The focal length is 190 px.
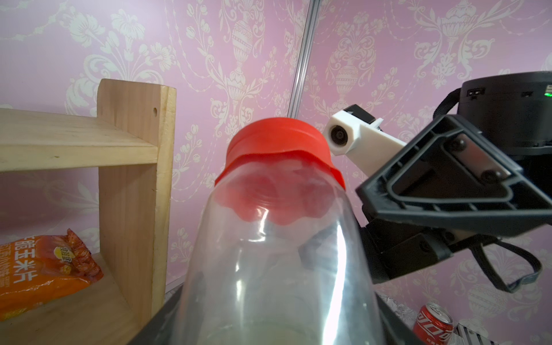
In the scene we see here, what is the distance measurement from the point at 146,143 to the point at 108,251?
0.762ft

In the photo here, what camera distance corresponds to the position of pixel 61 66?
298 millimetres

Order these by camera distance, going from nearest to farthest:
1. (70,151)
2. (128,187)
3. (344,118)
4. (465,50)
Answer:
1. (70,151)
2. (344,118)
3. (128,187)
4. (465,50)

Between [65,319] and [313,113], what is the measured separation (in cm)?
81.8

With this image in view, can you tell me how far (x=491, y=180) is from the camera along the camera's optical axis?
95mm

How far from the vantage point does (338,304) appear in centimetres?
5.4

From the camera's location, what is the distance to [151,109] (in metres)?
0.176

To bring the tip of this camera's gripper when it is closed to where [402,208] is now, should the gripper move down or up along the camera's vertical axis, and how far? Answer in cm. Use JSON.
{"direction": "up", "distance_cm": 3.4}

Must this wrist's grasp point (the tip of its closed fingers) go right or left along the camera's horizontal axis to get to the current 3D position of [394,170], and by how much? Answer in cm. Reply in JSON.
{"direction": "right", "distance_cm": 6.2}

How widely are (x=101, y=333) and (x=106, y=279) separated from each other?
84 millimetres

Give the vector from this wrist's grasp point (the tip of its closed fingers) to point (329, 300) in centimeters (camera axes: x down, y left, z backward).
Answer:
(-1.6, -1.5, 4.1)

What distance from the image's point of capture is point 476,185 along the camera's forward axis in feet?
0.326

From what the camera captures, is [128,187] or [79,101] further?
[79,101]

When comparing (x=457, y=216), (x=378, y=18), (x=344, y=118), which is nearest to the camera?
(x=457, y=216)

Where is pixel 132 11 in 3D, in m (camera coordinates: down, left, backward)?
(-0.268, 0.256, -0.349)

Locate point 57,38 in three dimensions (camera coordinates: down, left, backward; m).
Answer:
(-0.183, 0.324, -0.289)

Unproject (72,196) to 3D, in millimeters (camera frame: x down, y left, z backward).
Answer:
(46, 363, -347)

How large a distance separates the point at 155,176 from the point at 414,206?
0.198 m

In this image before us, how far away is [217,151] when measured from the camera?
0.591 m

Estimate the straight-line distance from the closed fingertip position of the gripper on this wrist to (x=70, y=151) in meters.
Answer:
0.153

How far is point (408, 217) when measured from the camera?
8.5 cm

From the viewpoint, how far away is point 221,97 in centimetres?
55.0

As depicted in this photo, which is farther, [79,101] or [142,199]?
[79,101]

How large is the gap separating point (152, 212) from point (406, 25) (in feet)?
2.766

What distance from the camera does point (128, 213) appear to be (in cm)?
23.1

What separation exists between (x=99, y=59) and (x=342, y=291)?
472 mm

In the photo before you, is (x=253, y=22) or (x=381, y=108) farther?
(x=381, y=108)
